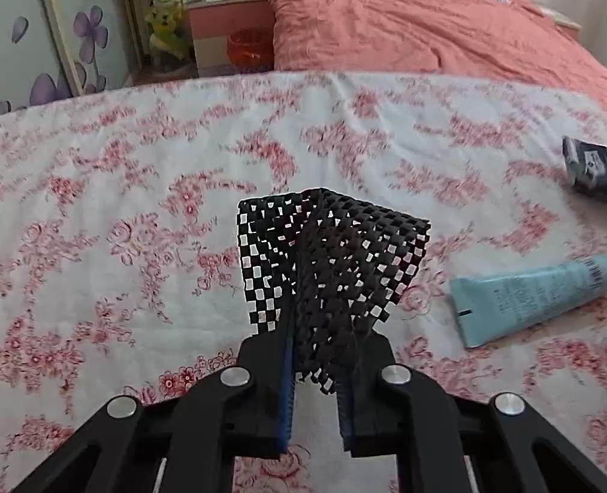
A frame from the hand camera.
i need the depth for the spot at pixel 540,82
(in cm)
91.9
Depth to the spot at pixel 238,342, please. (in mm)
170
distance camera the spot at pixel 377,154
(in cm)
25.3
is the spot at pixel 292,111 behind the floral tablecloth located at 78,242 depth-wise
Yes.
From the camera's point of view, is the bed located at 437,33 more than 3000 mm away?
No.
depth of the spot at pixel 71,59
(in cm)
116.2
